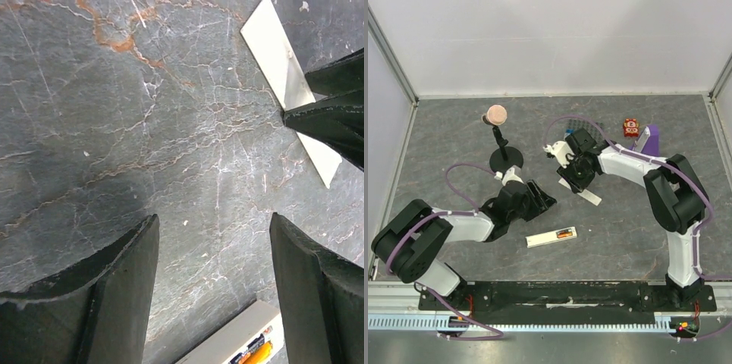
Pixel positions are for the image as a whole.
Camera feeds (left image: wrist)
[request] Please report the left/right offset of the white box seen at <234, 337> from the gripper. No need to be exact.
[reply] Right: 1 centimeter.
